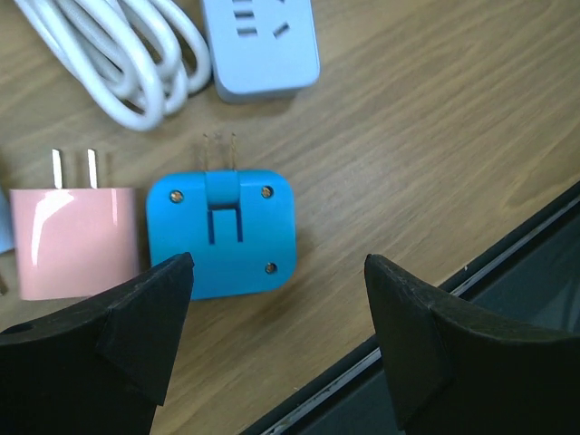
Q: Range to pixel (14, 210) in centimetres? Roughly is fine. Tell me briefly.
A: The distance from the camera to pixel (14, 210) is 13 cm.
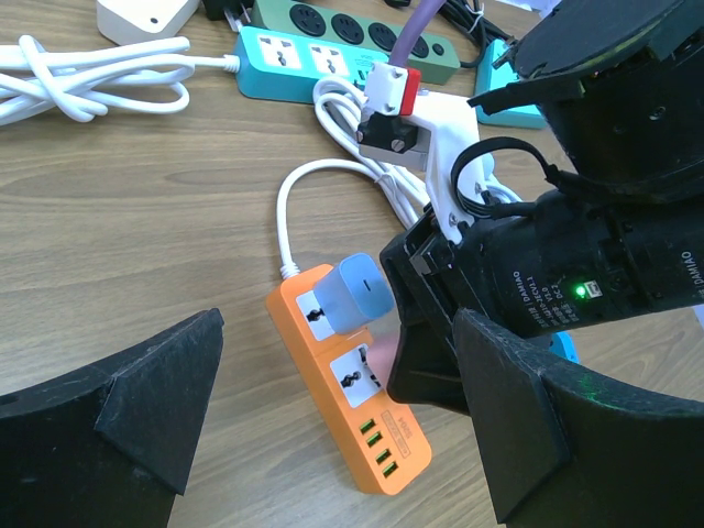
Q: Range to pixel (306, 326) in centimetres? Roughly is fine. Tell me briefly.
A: The distance from the camera to pixel (306, 326) is 29 cm.
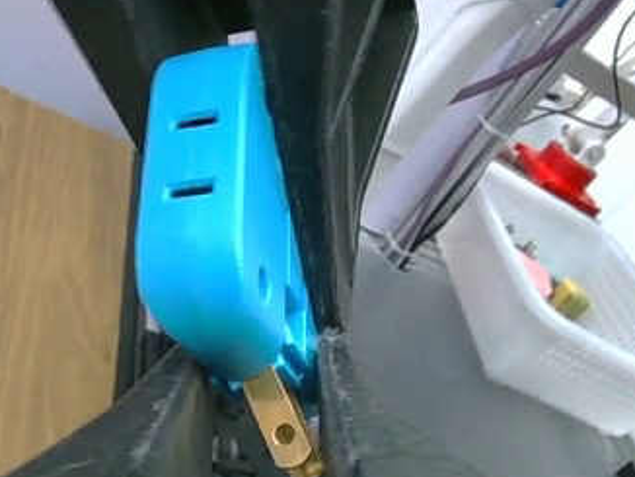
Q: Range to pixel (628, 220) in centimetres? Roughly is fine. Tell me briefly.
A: The distance from the camera to pixel (628, 220) is 270 cm.
